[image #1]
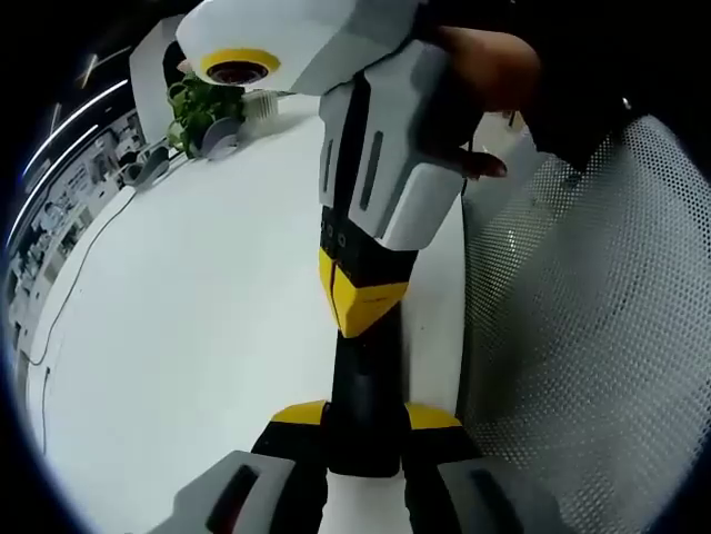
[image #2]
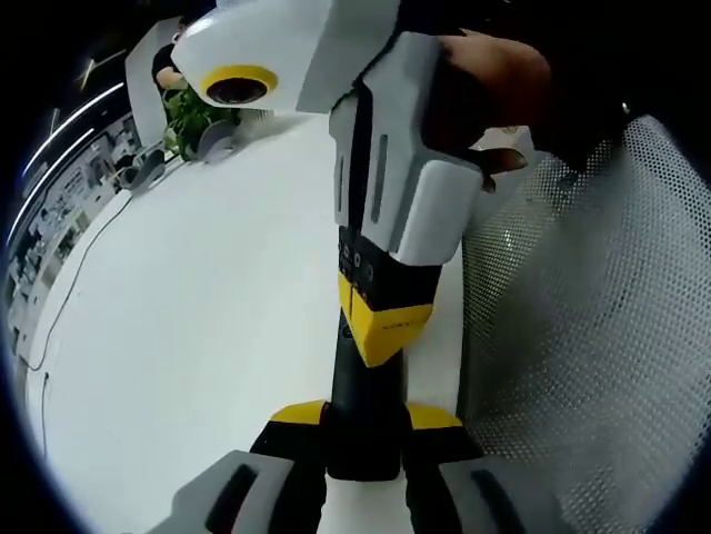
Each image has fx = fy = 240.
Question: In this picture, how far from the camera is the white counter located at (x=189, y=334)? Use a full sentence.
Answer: The distance between the lens and the white counter located at (x=189, y=334) is 151 mm.

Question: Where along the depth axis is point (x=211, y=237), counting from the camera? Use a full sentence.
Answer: The camera depth at point (x=211, y=237) is 221 mm.

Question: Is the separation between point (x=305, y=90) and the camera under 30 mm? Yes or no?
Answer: no

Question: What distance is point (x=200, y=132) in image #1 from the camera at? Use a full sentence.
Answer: The camera depth at point (x=200, y=132) in image #1 is 363 mm.

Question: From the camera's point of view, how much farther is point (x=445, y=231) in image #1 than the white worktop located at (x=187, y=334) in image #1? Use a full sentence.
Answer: Along the optical axis, point (x=445, y=231) in image #1 lies beyond the white worktop located at (x=187, y=334) in image #1 by 60 mm.

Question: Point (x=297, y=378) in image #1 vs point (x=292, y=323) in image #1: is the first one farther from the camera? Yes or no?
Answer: no

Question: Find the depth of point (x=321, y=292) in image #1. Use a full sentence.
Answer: Point (x=321, y=292) in image #1 sits 175 mm from the camera.

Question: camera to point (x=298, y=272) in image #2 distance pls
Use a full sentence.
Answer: Relative to the camera, point (x=298, y=272) in image #2 sits at a depth of 187 mm.

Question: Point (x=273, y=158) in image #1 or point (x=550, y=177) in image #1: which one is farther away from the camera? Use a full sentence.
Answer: Of the two, point (x=273, y=158) in image #1 and point (x=550, y=177) in image #1, the farther is point (x=273, y=158) in image #1.

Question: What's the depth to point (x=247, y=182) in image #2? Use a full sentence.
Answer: Point (x=247, y=182) in image #2 has a depth from the camera of 295 mm.

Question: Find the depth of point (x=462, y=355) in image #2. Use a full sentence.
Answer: The camera is separated from point (x=462, y=355) in image #2 by 143 mm.

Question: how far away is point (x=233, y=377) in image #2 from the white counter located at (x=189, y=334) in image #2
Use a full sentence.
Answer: A string stretched from the white counter located at (x=189, y=334) in image #2 to point (x=233, y=377) in image #2 would measure 62 mm.

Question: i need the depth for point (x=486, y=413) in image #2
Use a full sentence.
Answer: The range from the camera to point (x=486, y=413) in image #2 is 115 mm.

